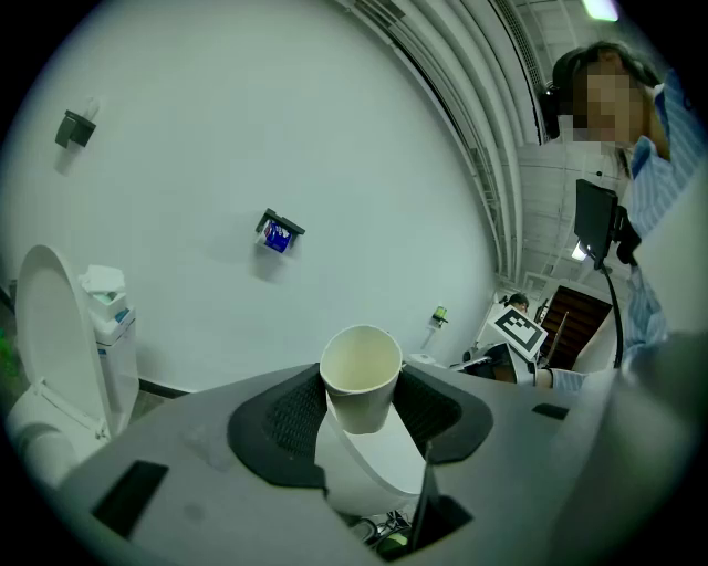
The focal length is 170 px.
Could you check which is nearer to the camera, the spot at pixel (248, 280) or the spot at pixel (505, 263)? The spot at pixel (248, 280)
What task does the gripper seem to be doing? Holding a paper cup
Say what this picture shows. A gripper with dark fingers holds a pale cup in a white-walled room with a toilet on the left and people on the right.
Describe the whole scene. A wide-angle view from a gripper shows a pale cup held between its two dark fingers, in front of a plain white wall with a few small holders on it. A white toilet with its lid up and a tissue box stand on the left. On the right, a person in a blue striped top with a blurred face is close by, and someone else is farther back near a black-and-white marker.
